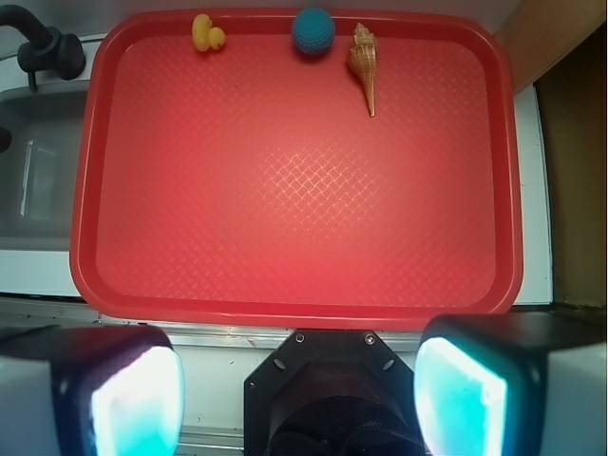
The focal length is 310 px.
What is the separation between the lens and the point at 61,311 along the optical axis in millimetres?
316

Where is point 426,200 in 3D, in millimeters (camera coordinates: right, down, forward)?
(134, -31, 303)

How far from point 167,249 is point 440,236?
0.26 meters

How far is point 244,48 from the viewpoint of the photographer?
12.63 inches

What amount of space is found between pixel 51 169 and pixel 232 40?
0.24m

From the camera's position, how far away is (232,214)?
304 millimetres

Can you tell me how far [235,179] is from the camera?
0.31m

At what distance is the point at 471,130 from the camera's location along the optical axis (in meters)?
0.31

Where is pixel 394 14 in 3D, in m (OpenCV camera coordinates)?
(0.108, -0.223, 0.305)

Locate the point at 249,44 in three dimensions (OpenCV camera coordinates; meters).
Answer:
(-0.041, -0.198, 0.321)

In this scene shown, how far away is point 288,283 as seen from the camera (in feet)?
0.97

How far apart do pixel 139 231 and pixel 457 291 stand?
313mm

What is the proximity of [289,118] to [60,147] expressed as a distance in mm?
256

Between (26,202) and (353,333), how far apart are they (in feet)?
1.23

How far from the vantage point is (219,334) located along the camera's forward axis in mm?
305

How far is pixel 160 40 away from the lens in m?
0.32

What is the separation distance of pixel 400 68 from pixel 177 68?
0.763 ft

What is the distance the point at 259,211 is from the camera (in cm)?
30.4
